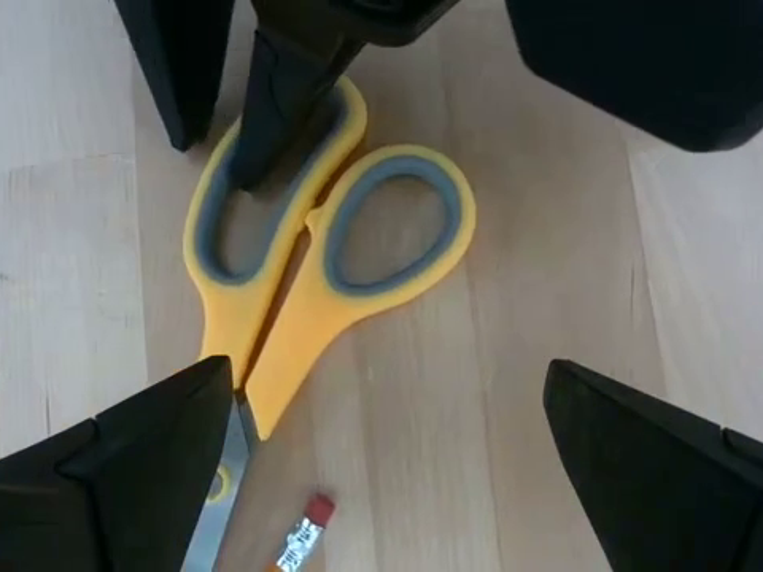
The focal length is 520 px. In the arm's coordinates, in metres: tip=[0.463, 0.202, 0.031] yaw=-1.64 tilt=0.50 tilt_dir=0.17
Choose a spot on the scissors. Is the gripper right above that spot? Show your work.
Scissors: pixel (326, 302)
Going straight down, the gripper lands at: (395, 376)
Gap right in the picture ~ -0.017 m
Gap up in the picture ~ 0.019 m
Picture right, in the arm's axes = (cos(yaw), sin(yaw)) = (cos(-1.64), sin(-1.64)) = (-0.069, -0.998)
Picture up, in the arm's axes = (-sin(yaw), cos(yaw)) = (0.998, -0.069)
Move = gap right * picture right + gap up * picture up = -0.017 * (-0.069, -0.998) + 0.019 * (0.998, -0.069) = (0.020, 0.016) m
New position = tip + move = (0.463, 0.202) + (0.020, 0.016) = (0.483, 0.218) m
Length of the move = sqrt(0.020**2 + 0.016**2) = 0.026 m
Lined up (within 0.02 m)? 0.026 >= 0.02, so no
